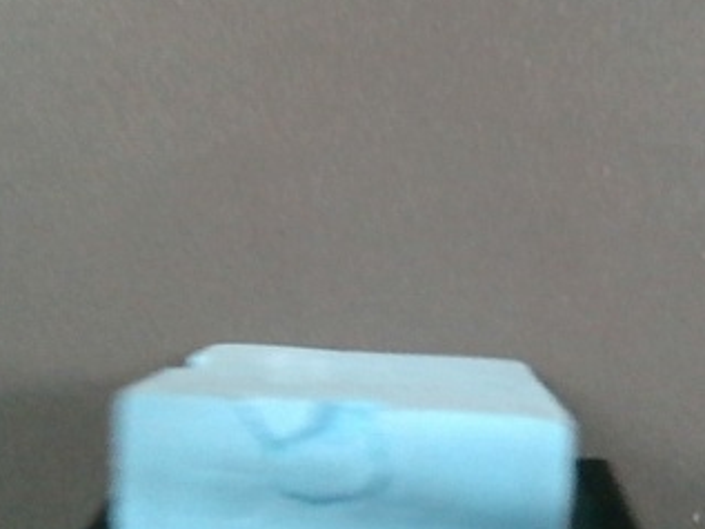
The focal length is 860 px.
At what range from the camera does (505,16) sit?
0.553 ft

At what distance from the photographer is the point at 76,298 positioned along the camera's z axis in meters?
0.175

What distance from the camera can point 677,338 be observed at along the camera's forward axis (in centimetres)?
16.9

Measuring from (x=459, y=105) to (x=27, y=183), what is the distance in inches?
3.43

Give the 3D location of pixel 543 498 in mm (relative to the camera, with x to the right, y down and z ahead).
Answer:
(28, 34, 127)

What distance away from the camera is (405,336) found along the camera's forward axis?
0.172 metres

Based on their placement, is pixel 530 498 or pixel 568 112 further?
pixel 568 112

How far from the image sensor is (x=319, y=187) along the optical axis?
17.2cm

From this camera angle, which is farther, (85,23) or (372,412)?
(85,23)

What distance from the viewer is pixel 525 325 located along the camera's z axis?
17.0 cm

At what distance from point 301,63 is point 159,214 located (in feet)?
0.135

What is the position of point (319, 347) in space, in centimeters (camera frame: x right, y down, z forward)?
(-0.6, 1.6, 17.3)

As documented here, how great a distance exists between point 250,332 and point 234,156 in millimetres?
35

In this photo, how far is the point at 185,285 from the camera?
17.4cm

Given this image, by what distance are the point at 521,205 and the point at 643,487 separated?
0.061 m

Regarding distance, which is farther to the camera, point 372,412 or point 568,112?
point 568,112

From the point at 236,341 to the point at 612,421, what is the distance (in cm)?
7.6

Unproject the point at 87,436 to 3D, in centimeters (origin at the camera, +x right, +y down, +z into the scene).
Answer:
(-5.2, 3.4, 17.5)

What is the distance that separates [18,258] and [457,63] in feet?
0.312

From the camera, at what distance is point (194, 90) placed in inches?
6.78

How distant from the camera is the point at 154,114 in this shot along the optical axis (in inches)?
6.80
